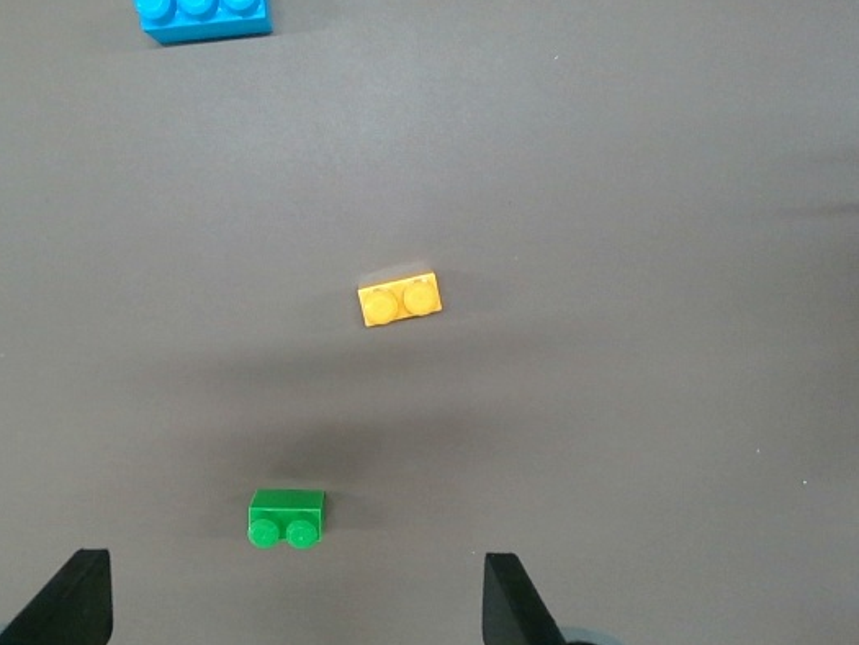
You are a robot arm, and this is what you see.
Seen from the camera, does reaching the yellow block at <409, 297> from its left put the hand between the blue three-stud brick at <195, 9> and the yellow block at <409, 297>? yes
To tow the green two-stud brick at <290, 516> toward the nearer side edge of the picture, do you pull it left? yes
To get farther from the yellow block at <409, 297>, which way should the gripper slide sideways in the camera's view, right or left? left
